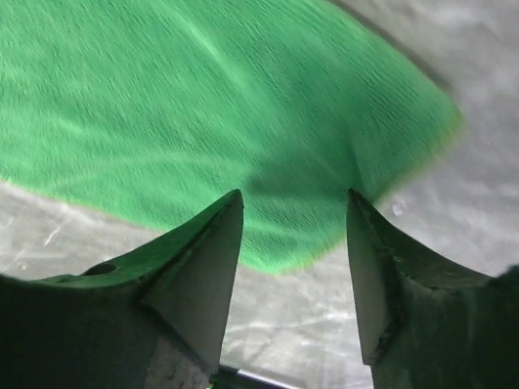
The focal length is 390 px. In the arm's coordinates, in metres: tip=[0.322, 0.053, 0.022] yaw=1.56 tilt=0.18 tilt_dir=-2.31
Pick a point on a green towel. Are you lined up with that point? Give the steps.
Green towel: at (167, 75)
Where the gripper would land: (296, 183)
Gap right in the picture ≈ -0.044 m
Gap up in the picture ≈ 0.046 m
Picture right, in the arm's axes = (cos(yaw), sin(yaw)) = (cos(1.56), sin(1.56)) = (0.011, 1.000)
Picture up, in the arm's axes = (-sin(yaw), cos(yaw)) = (-1.000, 0.011)
Move = gap right * picture right + gap up * picture up = -0.044 * (0.011, 1.000) + 0.046 * (-1.000, 0.011) = (-0.046, -0.043) m
New position = tip + move = (0.322, 0.053) + (-0.046, -0.043) = (0.276, 0.010) m
Distance to move = sqrt((-0.046)^2 + (-0.043)^2) = 0.063 m
Lined up (within 0.02 m)? 0.063 >= 0.02, so no
